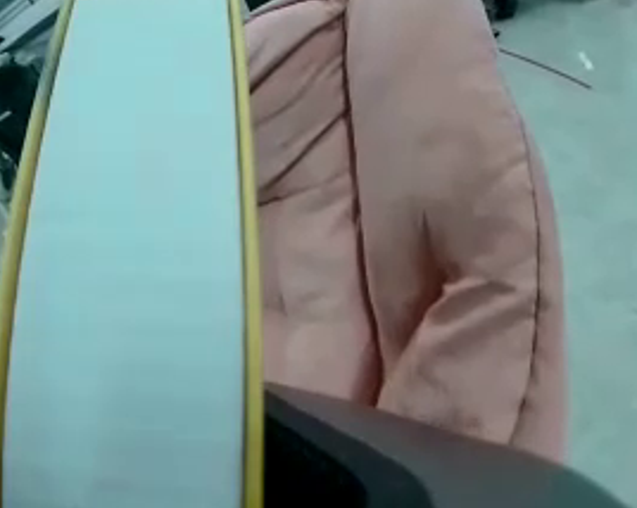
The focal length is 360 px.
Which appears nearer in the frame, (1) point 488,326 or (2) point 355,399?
(1) point 488,326

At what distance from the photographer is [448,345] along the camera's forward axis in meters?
0.259

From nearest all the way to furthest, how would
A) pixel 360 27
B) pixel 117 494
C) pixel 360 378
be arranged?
pixel 117 494
pixel 360 27
pixel 360 378

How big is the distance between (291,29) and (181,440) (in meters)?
0.405

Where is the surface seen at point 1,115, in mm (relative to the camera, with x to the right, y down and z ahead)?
(-1152, -515, 908)

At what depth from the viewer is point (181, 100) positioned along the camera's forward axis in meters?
0.078

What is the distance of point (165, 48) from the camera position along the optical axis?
0.078 meters

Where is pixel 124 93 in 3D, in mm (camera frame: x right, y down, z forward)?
(-45, -39, 72)

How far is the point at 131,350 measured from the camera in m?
0.064

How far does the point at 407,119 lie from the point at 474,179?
7.5 cm

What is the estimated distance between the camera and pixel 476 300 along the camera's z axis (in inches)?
9.83

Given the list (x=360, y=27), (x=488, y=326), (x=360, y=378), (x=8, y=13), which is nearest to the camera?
(x=488, y=326)

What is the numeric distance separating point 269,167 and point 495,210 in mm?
253

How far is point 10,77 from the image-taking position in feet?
2.737

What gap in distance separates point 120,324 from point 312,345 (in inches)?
15.09

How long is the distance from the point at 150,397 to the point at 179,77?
0.249 feet

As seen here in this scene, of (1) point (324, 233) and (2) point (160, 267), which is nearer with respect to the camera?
(2) point (160, 267)

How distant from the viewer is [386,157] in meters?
0.323

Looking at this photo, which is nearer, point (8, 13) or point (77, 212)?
point (77, 212)

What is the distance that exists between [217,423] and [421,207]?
25.1 cm

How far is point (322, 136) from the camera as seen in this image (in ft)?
1.302

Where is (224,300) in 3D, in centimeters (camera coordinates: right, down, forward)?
(-1.9, 1.0, 7.3)

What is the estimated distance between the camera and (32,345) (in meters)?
0.055
